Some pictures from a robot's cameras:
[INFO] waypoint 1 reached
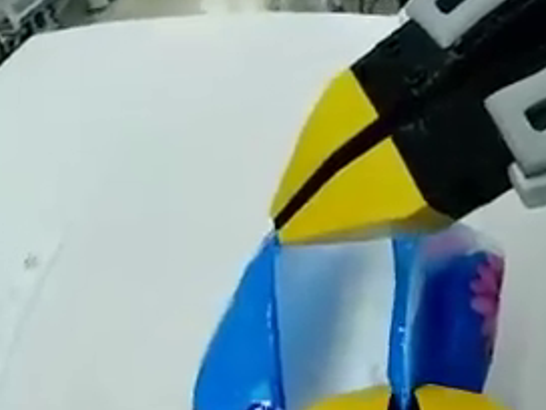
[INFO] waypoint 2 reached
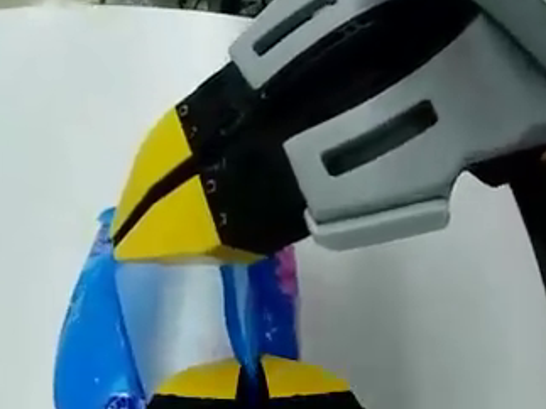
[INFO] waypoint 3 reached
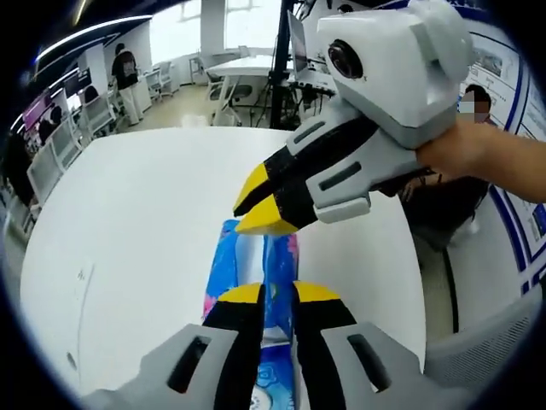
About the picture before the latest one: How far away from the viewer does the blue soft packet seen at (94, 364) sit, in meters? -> Along the camera's viewing axis, the blue soft packet seen at (94, 364) is 0.103 m out.
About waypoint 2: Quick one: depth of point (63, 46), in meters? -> Point (63, 46) appears at a camera distance of 0.294 m.
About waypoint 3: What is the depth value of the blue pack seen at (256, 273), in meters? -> The distance from the camera to the blue pack seen at (256, 273) is 0.164 m.
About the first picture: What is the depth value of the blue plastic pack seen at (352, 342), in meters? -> Looking through the camera, the blue plastic pack seen at (352, 342) is about 0.115 m away.
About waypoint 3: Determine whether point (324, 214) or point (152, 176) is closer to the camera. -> Between point (324, 214) and point (152, 176), the one that comes first in depth is point (324, 214).
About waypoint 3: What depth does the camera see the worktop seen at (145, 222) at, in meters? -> The camera depth at the worktop seen at (145, 222) is 0.247 m.
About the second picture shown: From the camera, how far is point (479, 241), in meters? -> Seen from the camera, point (479, 241) lies at a depth of 0.244 m.
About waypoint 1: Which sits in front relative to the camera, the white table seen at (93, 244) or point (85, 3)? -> For the white table seen at (93, 244) versus point (85, 3), closer to the camera is the white table seen at (93, 244).
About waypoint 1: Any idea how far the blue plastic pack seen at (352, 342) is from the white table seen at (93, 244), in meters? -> The distance separating the blue plastic pack seen at (352, 342) and the white table seen at (93, 244) is roughly 0.350 m.
